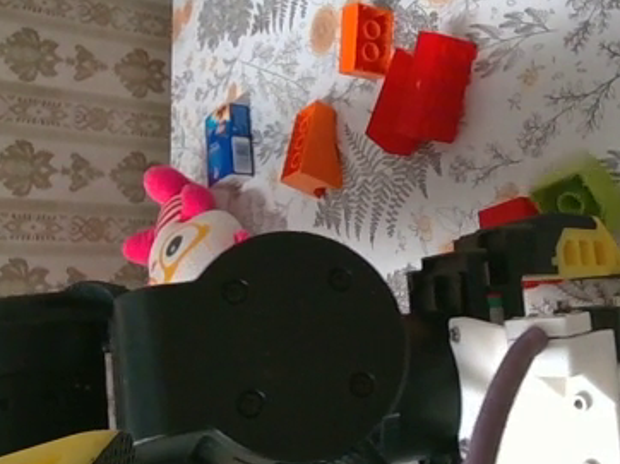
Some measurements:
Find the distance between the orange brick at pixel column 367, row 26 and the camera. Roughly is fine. The orange brick at pixel column 367, row 26 sits about 47 centimetres away.
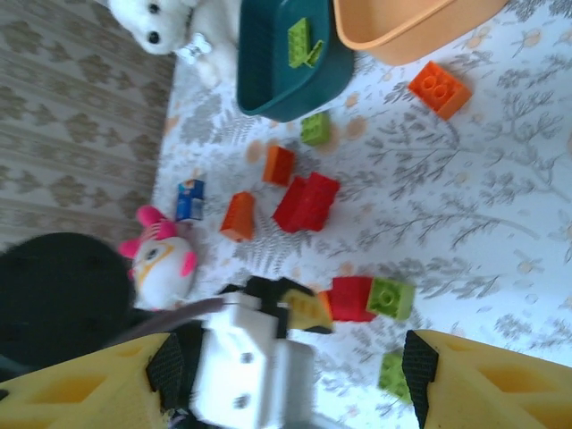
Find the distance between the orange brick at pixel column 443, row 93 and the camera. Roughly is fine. The orange brick at pixel column 443, row 93 sits about 32 centimetres away.
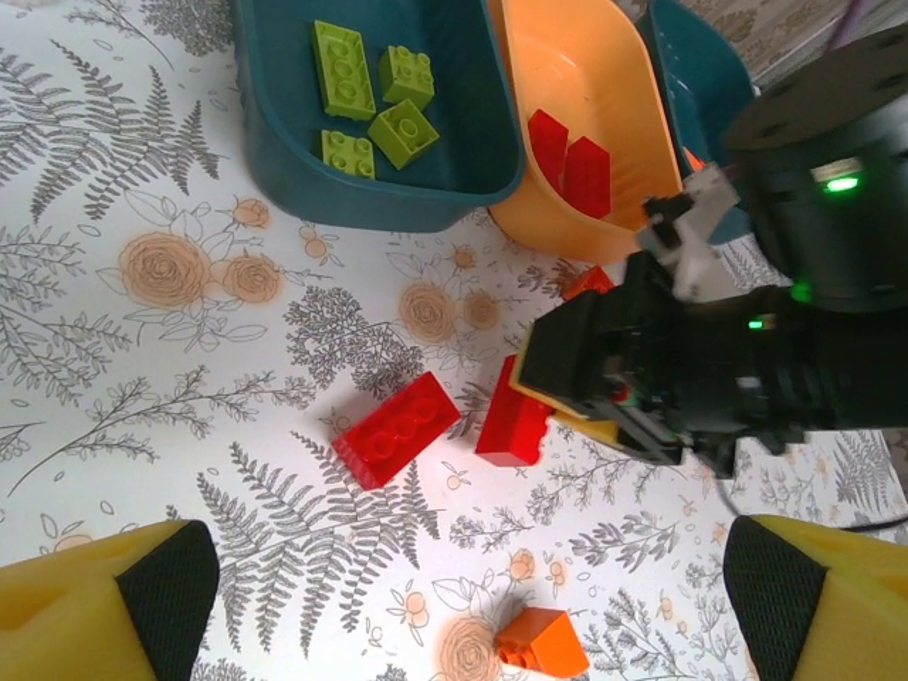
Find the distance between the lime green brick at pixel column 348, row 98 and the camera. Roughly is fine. The lime green brick at pixel column 348, row 98 sits about 34 centimetres away.
